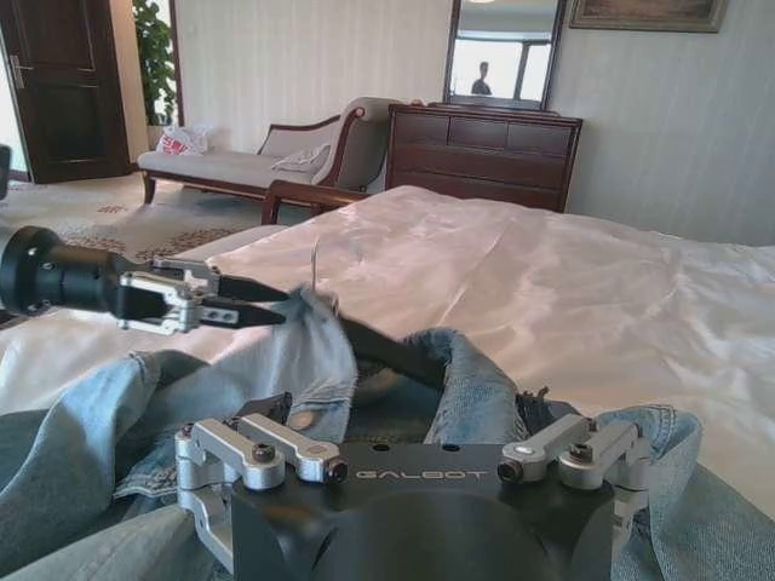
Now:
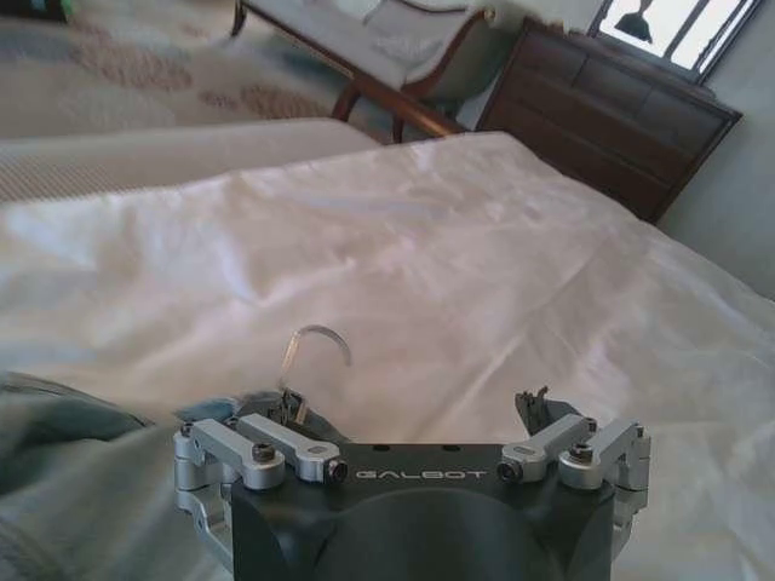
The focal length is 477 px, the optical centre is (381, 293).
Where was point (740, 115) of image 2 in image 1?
[581, 120]
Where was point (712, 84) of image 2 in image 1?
[552, 106]
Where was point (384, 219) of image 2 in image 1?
[337, 254]
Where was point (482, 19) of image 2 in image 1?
[356, 118]
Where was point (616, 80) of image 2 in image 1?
[479, 127]
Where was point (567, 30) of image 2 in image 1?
[426, 105]
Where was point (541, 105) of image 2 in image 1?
[430, 166]
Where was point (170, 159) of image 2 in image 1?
hidden
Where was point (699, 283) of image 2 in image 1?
[592, 232]
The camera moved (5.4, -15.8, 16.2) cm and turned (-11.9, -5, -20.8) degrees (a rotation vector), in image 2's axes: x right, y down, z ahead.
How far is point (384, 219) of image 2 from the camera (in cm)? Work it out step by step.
In image 1: (337, 254)
Lens distortion: small
With the camera's turn undone = (337, 254) rotated by (11.9, 5, 20.8) degrees = (413, 147)
Parallax in y = 147 - 219 = -72 px
Pixels from centre = 147 - 293 = -146 px
Depth = (focal length * move down - pixels from centre * move ahead) / parallax = (477 * (-15.8) - (-146) * 16.2) / (-72) = (-7536.6 - (-2365.2)) / (-72) = -5171.4 / (-72) = 71.8 cm
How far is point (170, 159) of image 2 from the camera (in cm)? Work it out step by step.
In image 1: hidden, so can't triangulate
Depth: about 96.8 cm
